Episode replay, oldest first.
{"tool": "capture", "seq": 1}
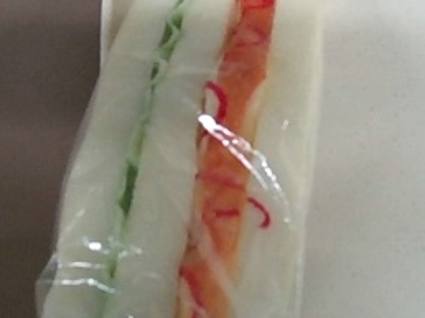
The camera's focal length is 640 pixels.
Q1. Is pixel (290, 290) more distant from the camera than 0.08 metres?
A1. Yes

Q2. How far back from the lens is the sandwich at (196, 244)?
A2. It's roughly 0.121 metres from the lens.

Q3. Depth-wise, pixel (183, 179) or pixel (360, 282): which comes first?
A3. Pixel (183, 179) is closer.

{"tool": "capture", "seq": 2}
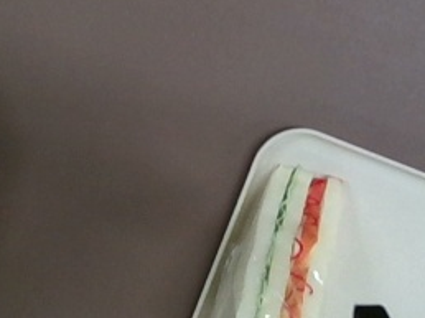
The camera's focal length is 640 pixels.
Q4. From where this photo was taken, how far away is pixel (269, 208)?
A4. Roughly 0.422 metres from the viewpoint.

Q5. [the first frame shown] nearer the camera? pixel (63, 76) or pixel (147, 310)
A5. Closer: pixel (147, 310)

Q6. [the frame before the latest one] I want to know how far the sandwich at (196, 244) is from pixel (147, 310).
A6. Somewhere around 0.015 metres.

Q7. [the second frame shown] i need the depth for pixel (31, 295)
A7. It's roughly 0.477 metres from the lens.

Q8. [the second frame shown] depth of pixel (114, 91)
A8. Somewhere near 0.446 metres.

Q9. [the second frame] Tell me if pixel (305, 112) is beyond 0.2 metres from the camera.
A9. Yes

